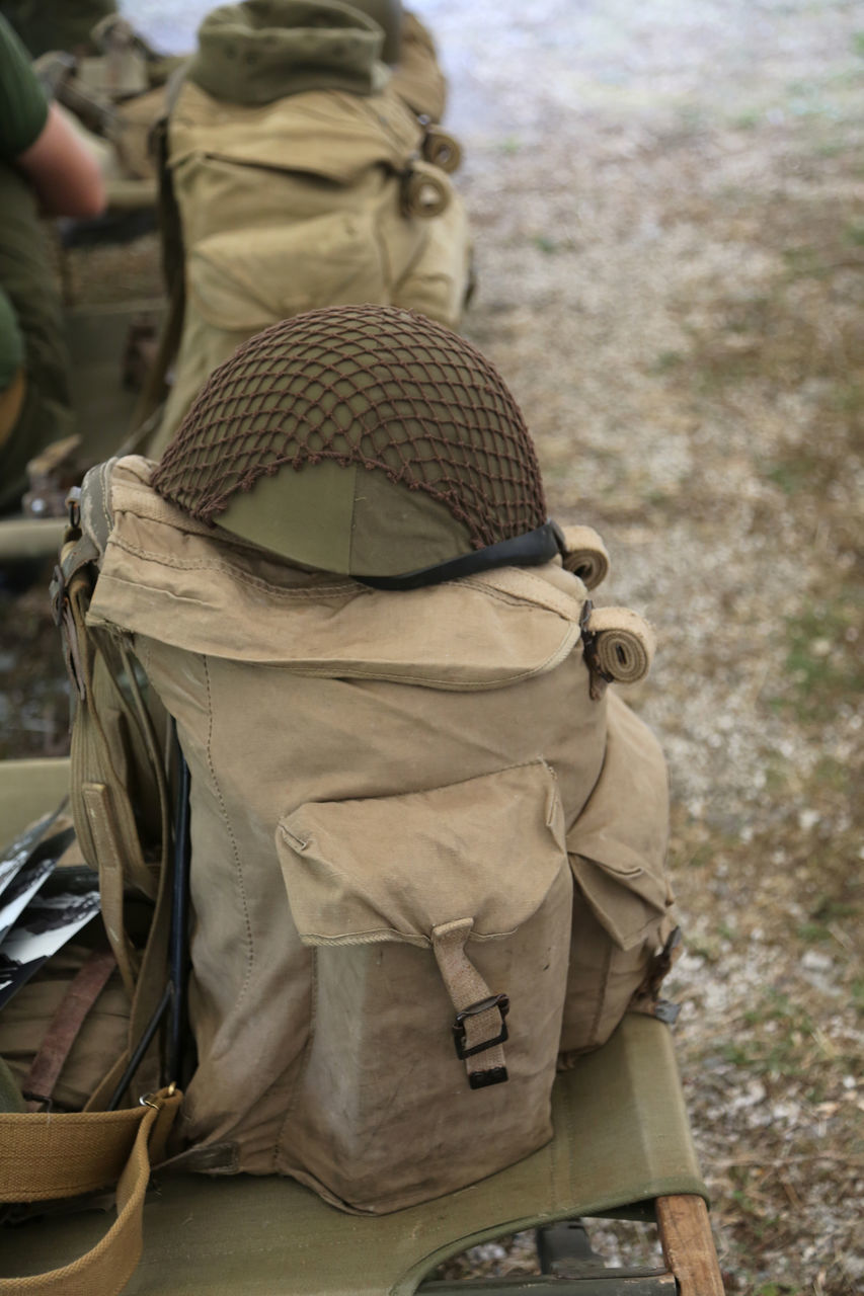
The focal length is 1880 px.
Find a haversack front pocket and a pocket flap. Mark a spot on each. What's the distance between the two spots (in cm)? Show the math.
Haversack front pocket: pixel (429, 982), depth ≈ 128.1 cm
Pocket flap: pixel (424, 860), depth ≈ 123.5 cm
Difference across the image ≈ 8.9 cm
Depth difference = 128.1 − 123.5 = 4.6 cm
Total distance = √(difference across the image² + depth difference²) = √(8.9² + 4.6²) = 10.0 cm
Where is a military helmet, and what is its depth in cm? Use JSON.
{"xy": [362, 450], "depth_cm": 124.8}
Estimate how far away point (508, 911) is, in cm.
125.1
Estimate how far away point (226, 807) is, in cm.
127.8
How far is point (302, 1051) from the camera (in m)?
1.36
